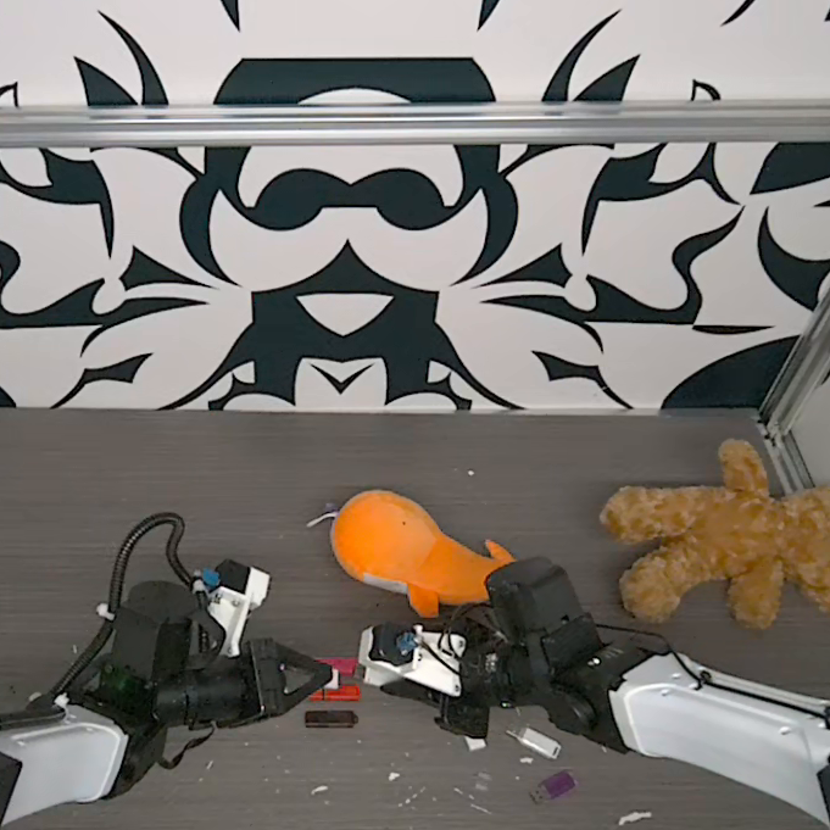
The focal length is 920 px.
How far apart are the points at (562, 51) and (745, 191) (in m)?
0.280
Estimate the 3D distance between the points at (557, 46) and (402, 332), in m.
0.367
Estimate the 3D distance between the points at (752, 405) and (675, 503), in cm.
35.1
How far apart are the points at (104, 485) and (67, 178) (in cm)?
38.4
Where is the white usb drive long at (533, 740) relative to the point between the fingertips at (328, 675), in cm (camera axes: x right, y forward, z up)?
20.9, 6.1, -7.6
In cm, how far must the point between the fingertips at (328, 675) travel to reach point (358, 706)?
10.9
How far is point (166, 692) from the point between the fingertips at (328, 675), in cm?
17.4
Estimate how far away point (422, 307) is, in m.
1.142
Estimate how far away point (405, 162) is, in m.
0.993
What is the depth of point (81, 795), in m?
0.643
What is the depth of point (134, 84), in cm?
92.3
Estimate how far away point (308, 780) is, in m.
0.919
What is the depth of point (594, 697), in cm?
66.3
